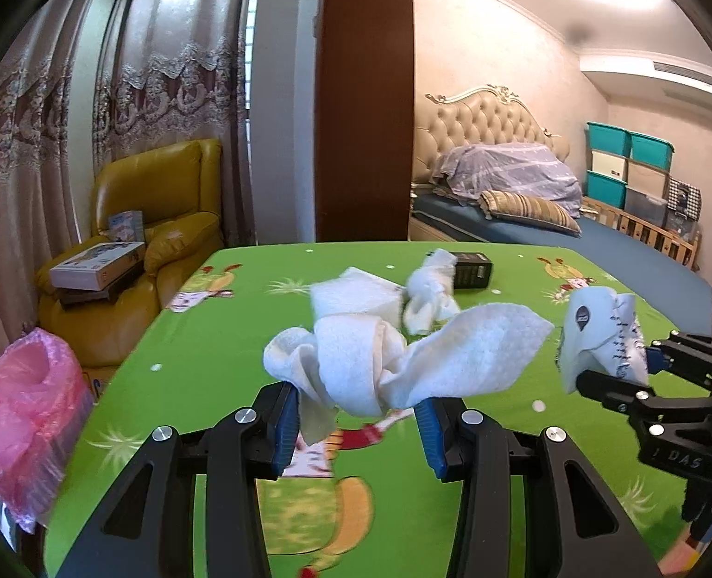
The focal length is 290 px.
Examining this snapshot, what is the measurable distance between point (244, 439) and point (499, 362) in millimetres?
82

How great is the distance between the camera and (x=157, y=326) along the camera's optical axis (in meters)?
0.285

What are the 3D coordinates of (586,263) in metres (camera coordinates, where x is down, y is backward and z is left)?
(-0.060, -0.480, -0.512)

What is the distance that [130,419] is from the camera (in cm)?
16.6

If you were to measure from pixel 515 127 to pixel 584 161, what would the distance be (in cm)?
140.7

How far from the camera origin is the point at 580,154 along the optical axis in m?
2.257

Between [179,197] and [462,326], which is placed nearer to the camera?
[462,326]

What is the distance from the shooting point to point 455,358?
0.285 ft

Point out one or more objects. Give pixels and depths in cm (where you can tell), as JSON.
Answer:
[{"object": "bed", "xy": [519, 231], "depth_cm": 113.7}, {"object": "yellow armchair", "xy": [154, 227], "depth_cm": 115.2}, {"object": "knotted white cloth", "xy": [394, 357], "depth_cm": 9.2}, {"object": "flat box", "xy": [96, 264]}, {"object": "table", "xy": [218, 338], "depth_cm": 27.2}, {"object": "pink plastic bag", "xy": [28, 421]}]

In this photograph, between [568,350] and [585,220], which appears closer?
[568,350]

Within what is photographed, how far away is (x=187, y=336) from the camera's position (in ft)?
0.895

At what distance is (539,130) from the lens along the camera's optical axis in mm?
1953

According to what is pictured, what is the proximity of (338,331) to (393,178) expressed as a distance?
2.423 ft

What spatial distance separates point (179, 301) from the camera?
1.115ft

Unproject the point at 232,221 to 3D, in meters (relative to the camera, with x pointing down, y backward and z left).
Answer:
(-0.413, -1.591, 0.754)

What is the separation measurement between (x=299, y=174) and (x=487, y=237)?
1019 mm

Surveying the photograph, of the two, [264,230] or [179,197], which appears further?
[264,230]

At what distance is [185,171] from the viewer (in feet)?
3.832
